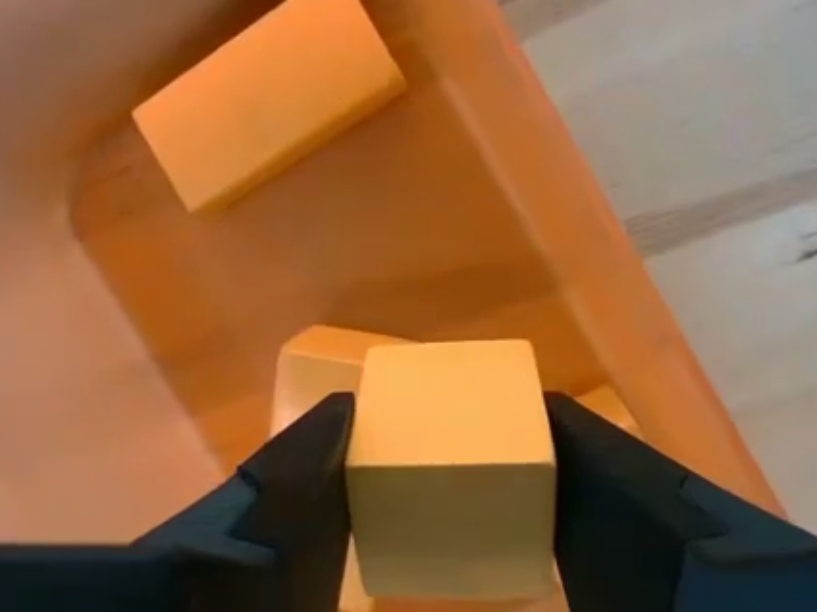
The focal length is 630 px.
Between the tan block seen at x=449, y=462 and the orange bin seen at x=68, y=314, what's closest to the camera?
tan block

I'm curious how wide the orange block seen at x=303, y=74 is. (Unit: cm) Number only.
3.0

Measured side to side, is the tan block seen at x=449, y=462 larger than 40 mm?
no

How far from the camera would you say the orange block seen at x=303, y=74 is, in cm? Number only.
14.2

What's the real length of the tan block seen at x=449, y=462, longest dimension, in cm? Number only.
3.9

